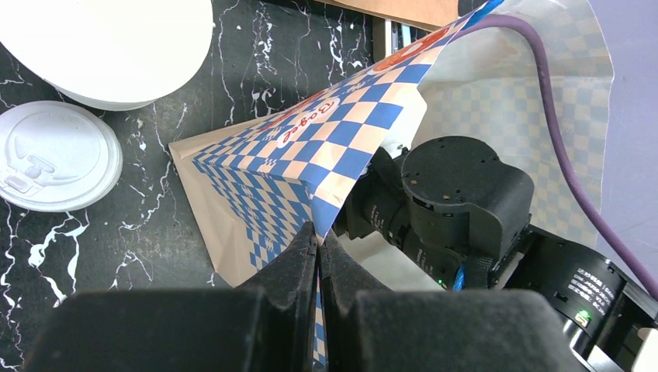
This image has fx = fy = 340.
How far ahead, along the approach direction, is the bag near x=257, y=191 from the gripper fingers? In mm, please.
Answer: 36 millimetres
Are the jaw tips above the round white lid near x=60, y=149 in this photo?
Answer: no
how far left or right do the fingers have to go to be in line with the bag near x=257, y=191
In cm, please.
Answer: left: 3.4 centimetres
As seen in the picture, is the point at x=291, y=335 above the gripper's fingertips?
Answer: no
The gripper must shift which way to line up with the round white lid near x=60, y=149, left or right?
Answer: left
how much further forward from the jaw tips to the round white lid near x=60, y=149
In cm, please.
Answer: 11.0 centimetres
